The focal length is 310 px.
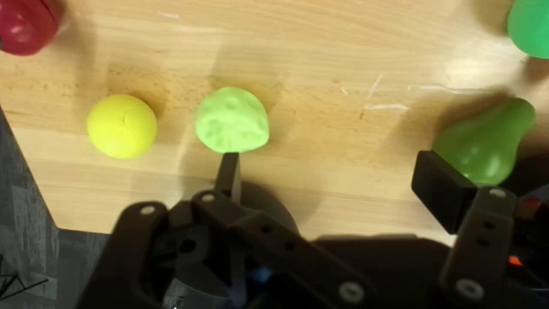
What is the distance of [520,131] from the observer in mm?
265

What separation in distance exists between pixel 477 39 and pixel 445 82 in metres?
0.039

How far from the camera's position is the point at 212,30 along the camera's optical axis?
0.897ft

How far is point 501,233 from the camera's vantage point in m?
0.087

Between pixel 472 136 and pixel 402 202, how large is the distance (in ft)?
0.373

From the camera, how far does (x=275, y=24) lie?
0.266 m

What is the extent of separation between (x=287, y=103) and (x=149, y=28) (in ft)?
0.456

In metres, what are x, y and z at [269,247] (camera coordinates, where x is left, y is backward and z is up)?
(0.001, -0.082, -0.024)

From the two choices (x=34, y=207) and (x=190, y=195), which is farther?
(x=34, y=207)

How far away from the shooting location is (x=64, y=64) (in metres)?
0.302

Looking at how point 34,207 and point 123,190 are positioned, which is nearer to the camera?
point 123,190

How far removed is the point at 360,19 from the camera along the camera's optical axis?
259 millimetres

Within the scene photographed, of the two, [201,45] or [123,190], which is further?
[123,190]

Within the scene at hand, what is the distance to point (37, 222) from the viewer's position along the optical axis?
1573mm

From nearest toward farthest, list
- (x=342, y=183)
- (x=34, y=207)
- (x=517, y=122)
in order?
(x=517, y=122) → (x=342, y=183) → (x=34, y=207)

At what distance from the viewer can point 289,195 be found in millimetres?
366

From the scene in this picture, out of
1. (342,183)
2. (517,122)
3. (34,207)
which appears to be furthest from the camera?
(34,207)

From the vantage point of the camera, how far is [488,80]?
27.6cm

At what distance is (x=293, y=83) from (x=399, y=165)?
141mm

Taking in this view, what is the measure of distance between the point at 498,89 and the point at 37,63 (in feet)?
1.405

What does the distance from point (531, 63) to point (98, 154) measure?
433mm

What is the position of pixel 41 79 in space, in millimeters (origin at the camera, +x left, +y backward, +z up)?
(232, -313, 76)

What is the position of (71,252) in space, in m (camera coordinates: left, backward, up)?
(1.077, -1.667, -0.512)
